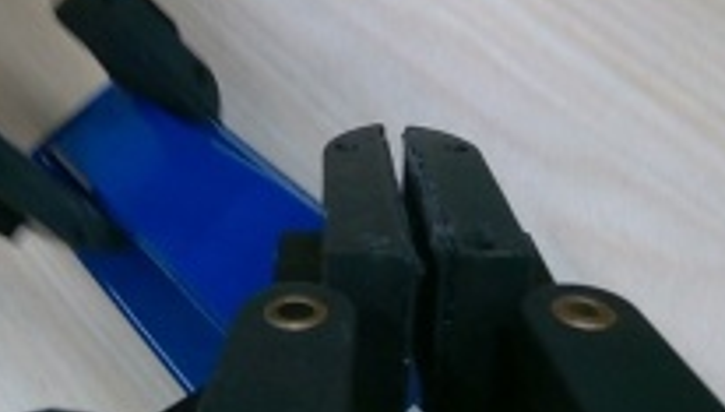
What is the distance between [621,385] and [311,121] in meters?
0.160

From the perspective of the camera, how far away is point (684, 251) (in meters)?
0.204

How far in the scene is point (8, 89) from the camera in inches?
8.60

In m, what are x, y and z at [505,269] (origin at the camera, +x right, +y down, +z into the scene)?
(0.014, 0.006, 0.078)

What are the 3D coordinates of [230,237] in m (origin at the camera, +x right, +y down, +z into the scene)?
(-0.028, 0.006, 0.162)

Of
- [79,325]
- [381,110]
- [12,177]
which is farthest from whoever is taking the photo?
[381,110]

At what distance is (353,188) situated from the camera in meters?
0.090

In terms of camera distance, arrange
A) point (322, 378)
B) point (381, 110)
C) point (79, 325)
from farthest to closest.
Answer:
point (381, 110)
point (79, 325)
point (322, 378)

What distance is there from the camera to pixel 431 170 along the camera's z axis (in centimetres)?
9.3

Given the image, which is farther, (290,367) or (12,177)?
(12,177)

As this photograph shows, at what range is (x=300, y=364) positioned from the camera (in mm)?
65

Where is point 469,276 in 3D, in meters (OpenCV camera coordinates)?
(0.011, 0.007, 0.077)

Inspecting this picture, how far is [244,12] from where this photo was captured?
22.7 cm

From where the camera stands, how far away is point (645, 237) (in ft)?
0.672

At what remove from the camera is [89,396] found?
19.1cm

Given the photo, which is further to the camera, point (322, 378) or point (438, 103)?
point (438, 103)

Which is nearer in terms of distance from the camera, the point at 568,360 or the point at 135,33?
the point at 568,360

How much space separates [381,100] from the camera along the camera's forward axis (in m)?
0.218

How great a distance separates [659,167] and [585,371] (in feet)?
0.527

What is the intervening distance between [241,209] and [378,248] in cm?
9.1

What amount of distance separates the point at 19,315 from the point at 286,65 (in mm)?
100

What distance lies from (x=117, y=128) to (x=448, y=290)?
4.52 inches

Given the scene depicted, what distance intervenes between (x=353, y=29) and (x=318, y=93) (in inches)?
0.93
